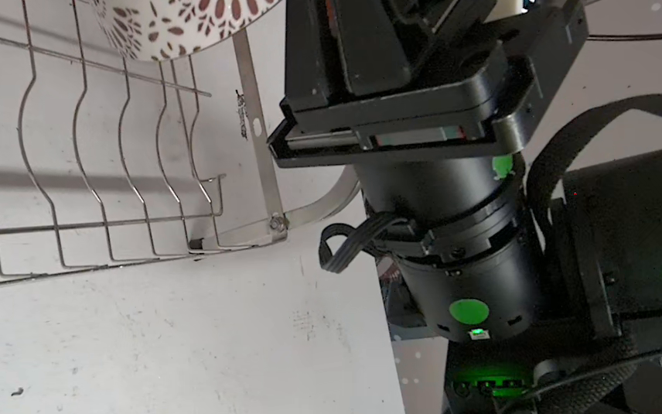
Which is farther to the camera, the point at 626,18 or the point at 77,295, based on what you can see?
the point at 626,18

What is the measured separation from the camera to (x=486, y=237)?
0.765 ft

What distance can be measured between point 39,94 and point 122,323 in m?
0.14

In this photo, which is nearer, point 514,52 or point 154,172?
point 514,52

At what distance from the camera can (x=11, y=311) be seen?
0.783 feet

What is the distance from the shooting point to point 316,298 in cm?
58.0

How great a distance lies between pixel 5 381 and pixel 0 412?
15 mm

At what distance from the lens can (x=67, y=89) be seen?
0.31 m

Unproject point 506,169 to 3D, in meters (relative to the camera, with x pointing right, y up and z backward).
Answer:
(0.062, 0.012, -0.231)

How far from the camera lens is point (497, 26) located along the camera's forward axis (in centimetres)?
20.7

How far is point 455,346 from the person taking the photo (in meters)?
0.27

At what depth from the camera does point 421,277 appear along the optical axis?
0.25m

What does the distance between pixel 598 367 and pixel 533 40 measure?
128 mm

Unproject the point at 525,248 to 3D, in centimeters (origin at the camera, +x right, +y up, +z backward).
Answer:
(7.4, -1.7, -24.7)

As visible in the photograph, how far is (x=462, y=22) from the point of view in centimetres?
20.5

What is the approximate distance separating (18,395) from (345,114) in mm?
204

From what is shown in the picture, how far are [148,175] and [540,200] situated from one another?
241 millimetres

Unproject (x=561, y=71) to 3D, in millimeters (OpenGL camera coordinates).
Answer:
(67, 39, -200)

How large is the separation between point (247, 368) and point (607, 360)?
262mm

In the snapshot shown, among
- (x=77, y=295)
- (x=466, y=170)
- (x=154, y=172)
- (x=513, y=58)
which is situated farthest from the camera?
(x=154, y=172)

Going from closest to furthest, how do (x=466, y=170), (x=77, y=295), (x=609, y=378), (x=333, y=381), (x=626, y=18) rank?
1. (x=466, y=170)
2. (x=609, y=378)
3. (x=77, y=295)
4. (x=333, y=381)
5. (x=626, y=18)

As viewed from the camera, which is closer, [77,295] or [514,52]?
[514,52]

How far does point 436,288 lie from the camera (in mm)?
249
